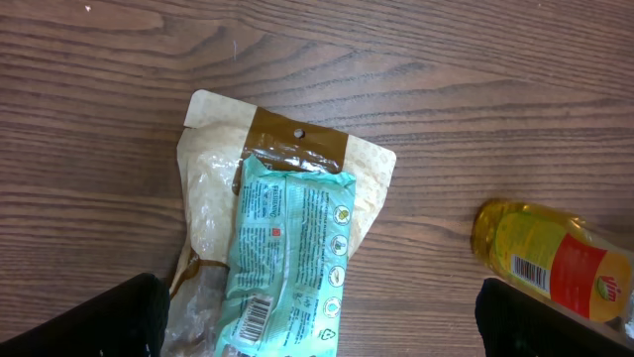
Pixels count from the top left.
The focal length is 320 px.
Query: How far is the teal packet from the fingertips along the camera's axes (x forward, y right, z down)? Express x, y, z in centimetres as the signed offset from the fingertips to it.
Result: 10.1, -2.3, 5.3
Query: Give me the position of the yellow bottle, taking the gripper's closed fingertip point as the reference, in centimetres along the camera axes (x forward, y right, z down).
Result: 11.9, 15.7, 1.6
